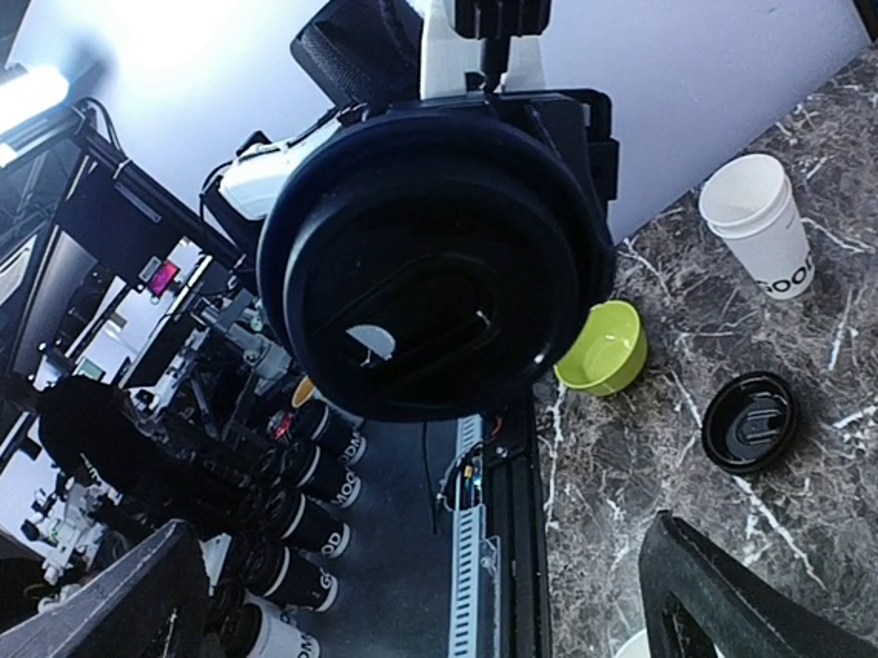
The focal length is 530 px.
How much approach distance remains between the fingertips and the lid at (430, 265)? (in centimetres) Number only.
4.6

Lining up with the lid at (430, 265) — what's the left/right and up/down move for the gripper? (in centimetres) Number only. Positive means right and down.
0.1, -4.2

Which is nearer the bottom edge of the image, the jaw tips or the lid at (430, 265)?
the jaw tips

